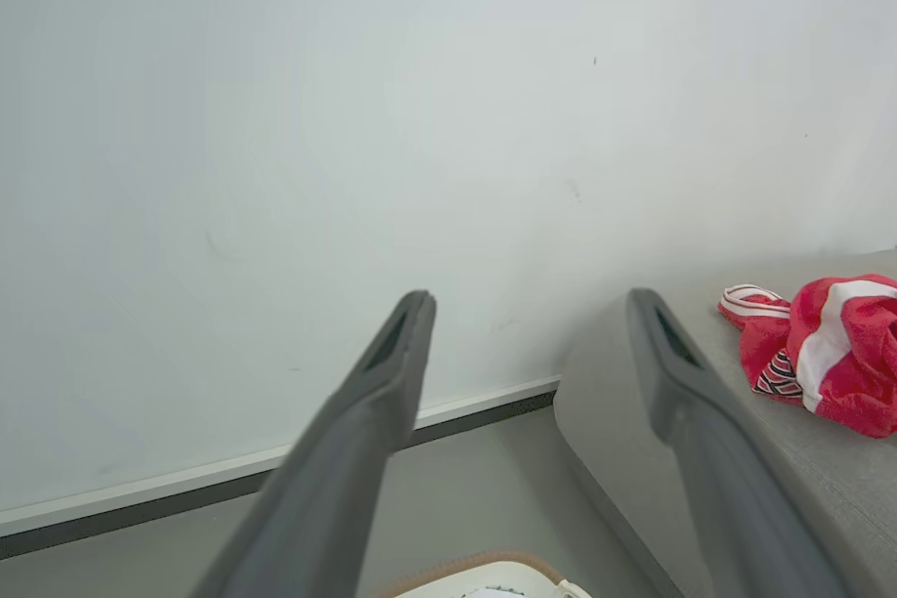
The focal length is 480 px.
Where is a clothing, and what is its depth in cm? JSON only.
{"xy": [842, 347], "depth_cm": 44.1}
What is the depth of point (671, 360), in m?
0.08
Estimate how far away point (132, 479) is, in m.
0.53
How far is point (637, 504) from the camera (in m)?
0.58
